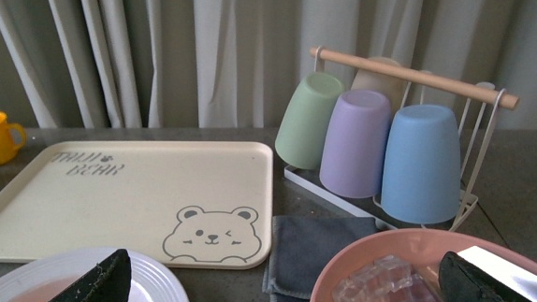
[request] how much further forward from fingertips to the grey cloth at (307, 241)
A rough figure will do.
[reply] 25 cm in the pointing direction.
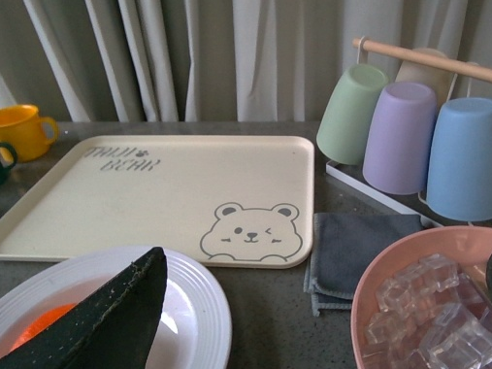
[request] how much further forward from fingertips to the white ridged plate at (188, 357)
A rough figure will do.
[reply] 11 cm in the pointing direction.
